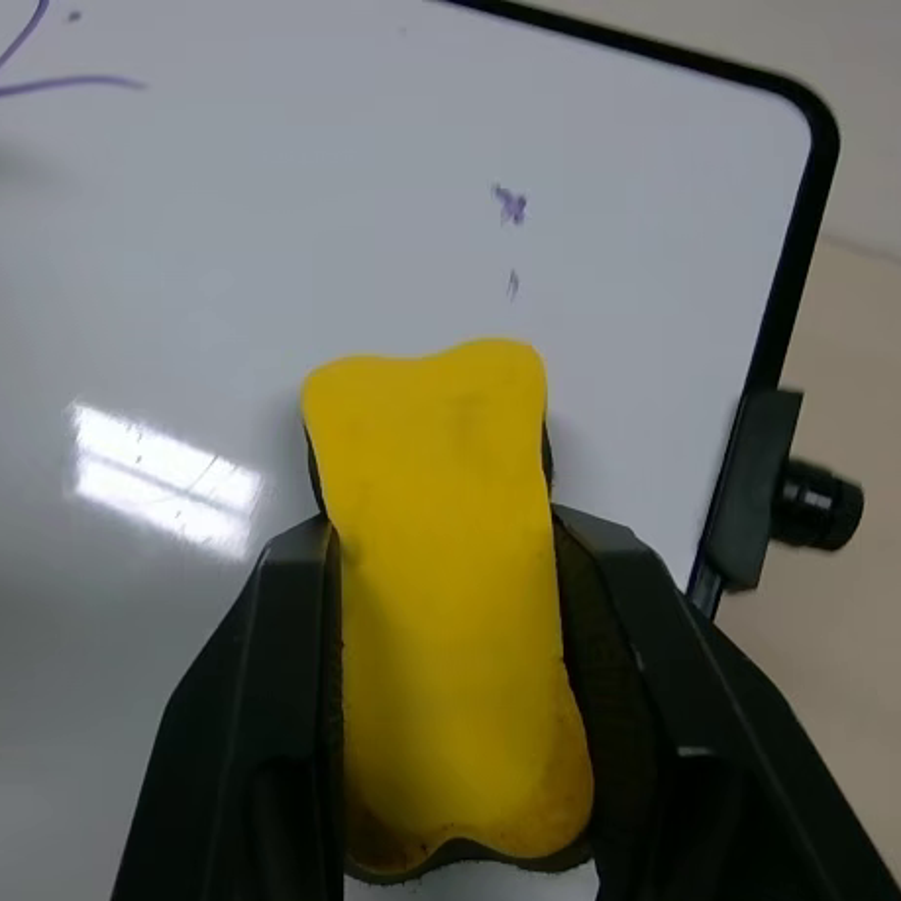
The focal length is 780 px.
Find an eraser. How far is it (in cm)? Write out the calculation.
Location: (446, 589)
Opposite edges: (424, 356), (473, 842)
Size in pixels = sqrt((473 - 424)^2 + (842 - 356)^2) = 488 px
Physical size ≈ 6.3 cm
Distance from the camera = focal length * physical size / size in pixels = 780 * 6.3 / 488 = 10.1 cm
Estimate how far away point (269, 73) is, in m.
0.153
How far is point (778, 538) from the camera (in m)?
0.130
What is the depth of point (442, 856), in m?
0.082
